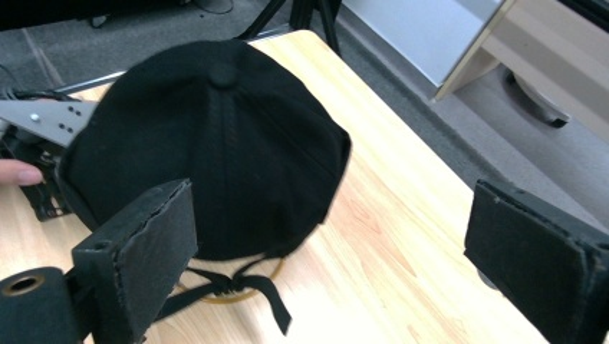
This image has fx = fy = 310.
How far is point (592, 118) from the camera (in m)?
1.11
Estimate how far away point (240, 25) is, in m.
1.58
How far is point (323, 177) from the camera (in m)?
0.22
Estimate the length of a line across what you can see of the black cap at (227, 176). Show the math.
Actual size ≈ 16.0 cm
Opposite edges: (108, 93), (308, 233)
Size in the image = sqrt((308 - 108)^2 + (233 - 93)^2) = 244 px
